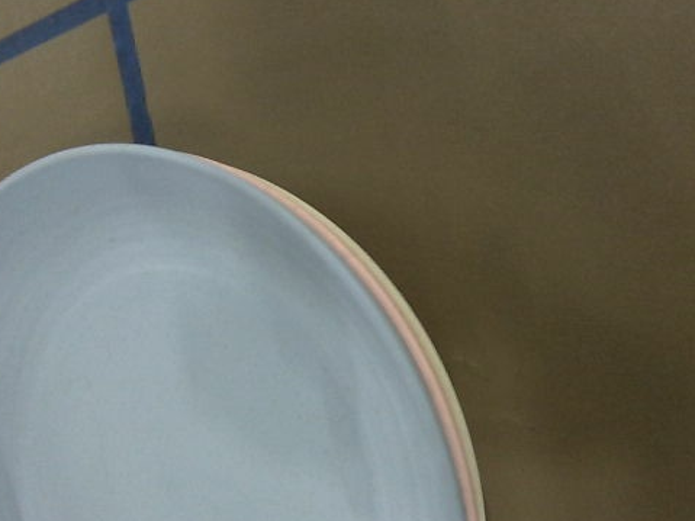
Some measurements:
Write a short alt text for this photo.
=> A stack of pastel dishes sits on a brown surface marked with blue tape.
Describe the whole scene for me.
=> A few round, pastel-coloured dishes are nested together on a plain brown surface, with a pale blue-grey one on top and pink and cream rims showing beneath it. Strips of blue tape cross the surface in the upper left, and the rest of the surface is bare.
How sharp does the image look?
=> Slightly soft and grainy
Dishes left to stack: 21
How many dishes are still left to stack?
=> 21 dishes
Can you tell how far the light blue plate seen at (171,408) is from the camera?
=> It's about 23.7 cm away.
